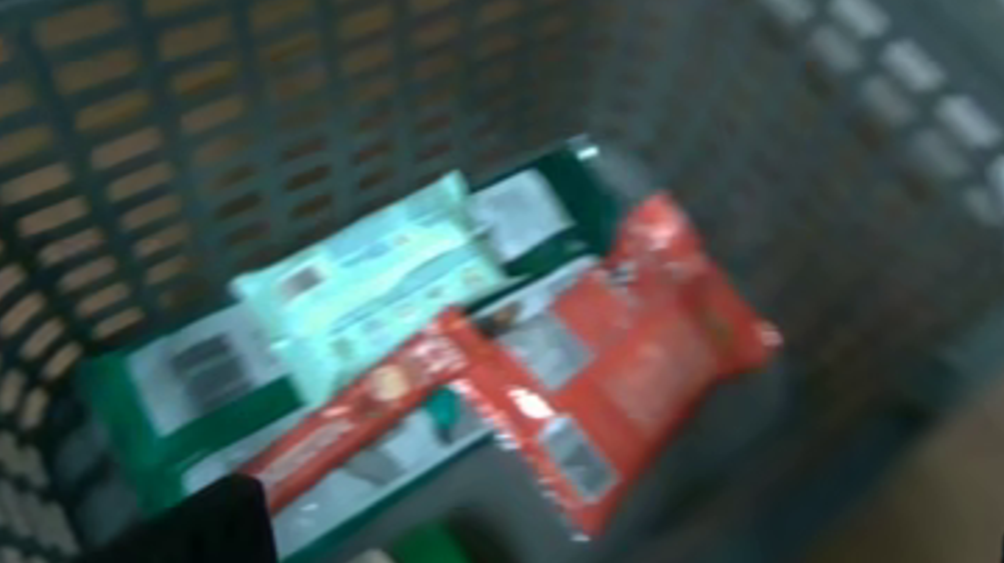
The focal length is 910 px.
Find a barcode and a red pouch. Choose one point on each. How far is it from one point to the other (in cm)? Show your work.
Barcode: pixel (575, 455), depth ~ 45.5 cm
Red pouch: pixel (587, 383), depth ~ 47.1 cm
Offset across the image ~ 3.4 cm
Depth offset = 47.1 - 45.5 = 1.6 cm
Total distance = sqrt(offset across the image**2 + depth offset**2) = sqrt(3.4**2 + 1.6**2) = 3.8 cm
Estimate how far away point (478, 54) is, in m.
0.466
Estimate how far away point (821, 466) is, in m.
0.256
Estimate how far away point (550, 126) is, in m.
0.559
